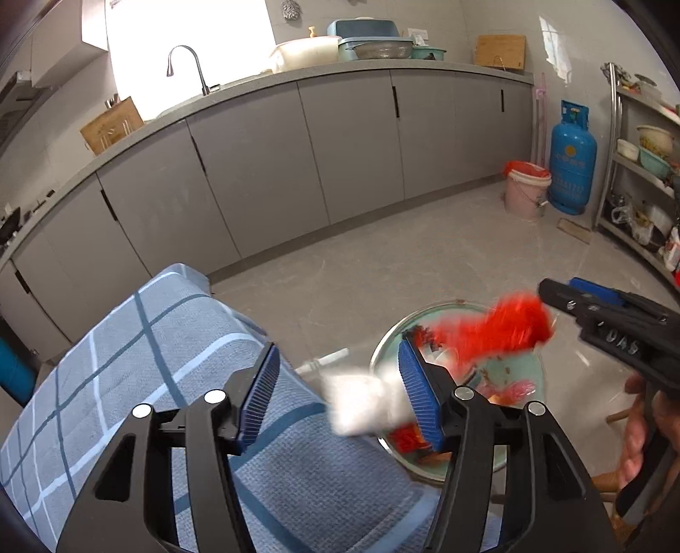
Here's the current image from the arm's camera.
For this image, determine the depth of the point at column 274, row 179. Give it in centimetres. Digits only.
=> 95.6
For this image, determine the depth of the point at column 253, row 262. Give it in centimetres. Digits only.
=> 114.2
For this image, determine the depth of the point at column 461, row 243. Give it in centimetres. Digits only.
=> 103.3
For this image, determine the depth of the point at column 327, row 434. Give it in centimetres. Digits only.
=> 15.0
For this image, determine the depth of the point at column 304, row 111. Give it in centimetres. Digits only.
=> 83.5
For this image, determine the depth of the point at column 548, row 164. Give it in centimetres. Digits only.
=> 118.1
